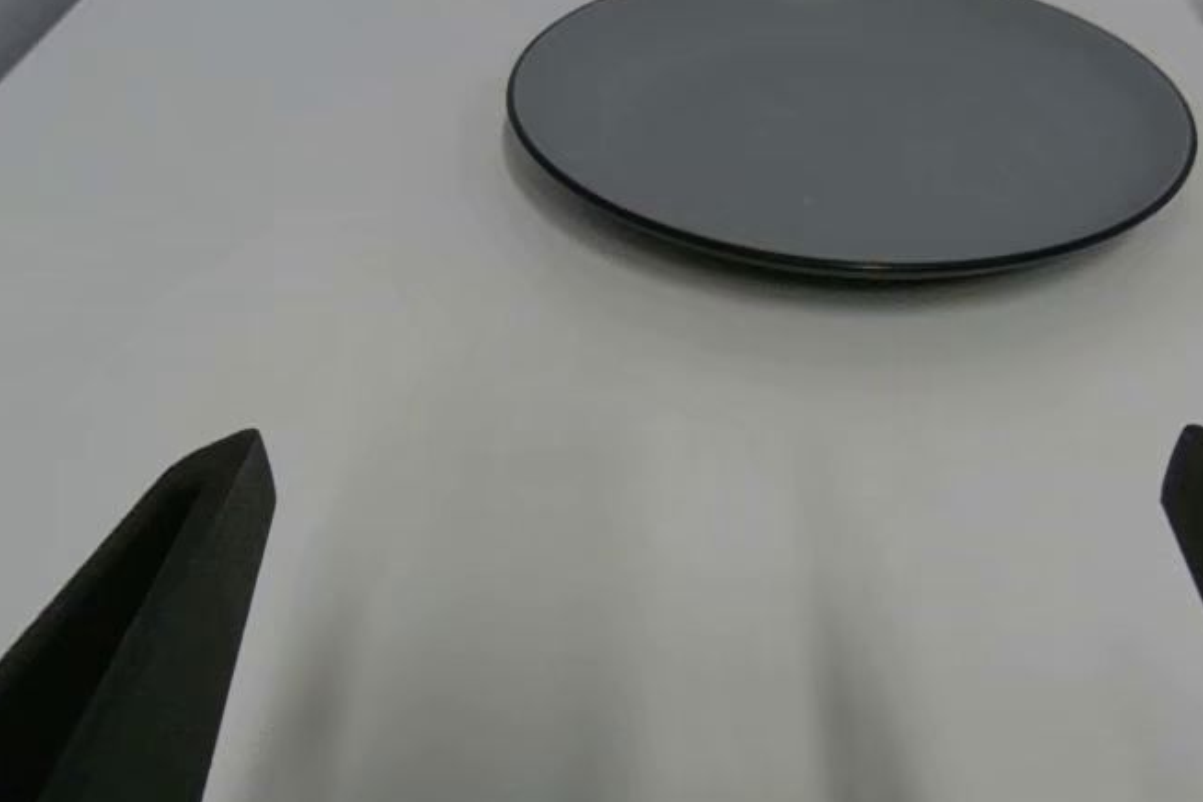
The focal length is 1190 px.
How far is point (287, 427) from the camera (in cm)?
29.5
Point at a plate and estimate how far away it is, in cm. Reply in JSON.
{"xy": [850, 116], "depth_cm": 41.6}
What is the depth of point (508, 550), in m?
0.265
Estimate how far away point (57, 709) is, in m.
0.086
